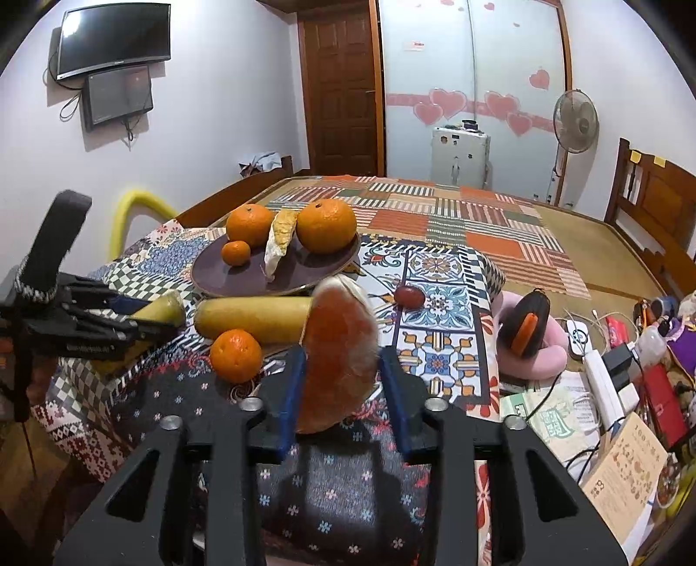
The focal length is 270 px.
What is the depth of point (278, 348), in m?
0.202
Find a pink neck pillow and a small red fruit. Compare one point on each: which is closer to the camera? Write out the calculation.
Pink neck pillow: at (552, 361), depth: about 30.9 cm
Small red fruit: at (409, 294), depth: about 22.9 cm
Compare the depths: 22.9 < 30.9
Closer: small red fruit
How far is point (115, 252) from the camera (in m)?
0.983
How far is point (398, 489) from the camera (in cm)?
11.3
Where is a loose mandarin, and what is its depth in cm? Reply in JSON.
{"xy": [236, 355], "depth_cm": 15.9}
